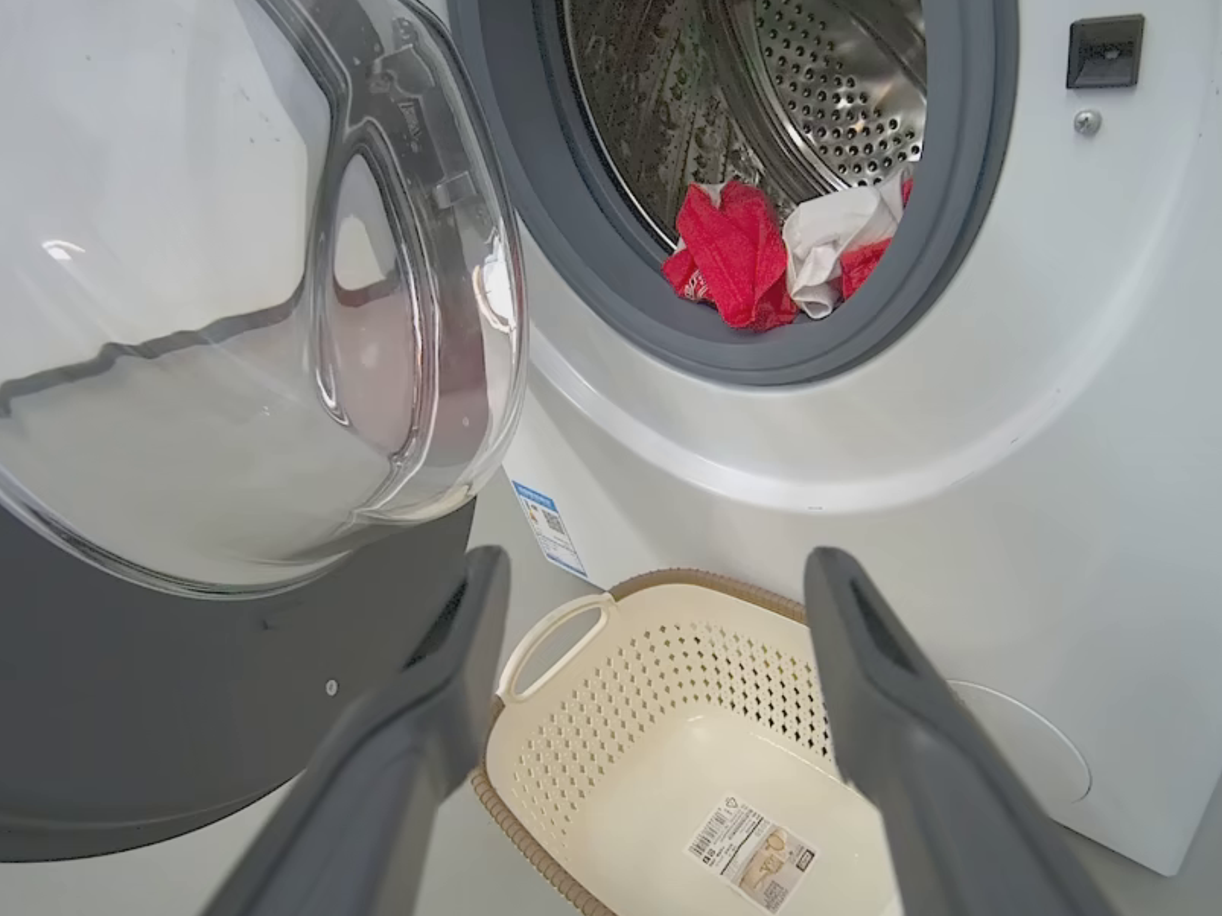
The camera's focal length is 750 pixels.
Which one's nearer, the paper label at <744, 846> or the washing machine at <1163, 78>? Answer: the washing machine
Where along the depth axis is the basket, counting from the camera? Answer: 0.609 metres
Could you tell me whether the paper label at <744, 846> would fit into a gap 0.02 metres wide? Write 1 for yes and 0 for no. Answer: 0
How far are the paper label at <744, 846> and the basket at <656, 781> from each other? Answer: 0.092 metres
Before I go further, how long is the paper label at <744, 846>? Answer: 0.079 metres
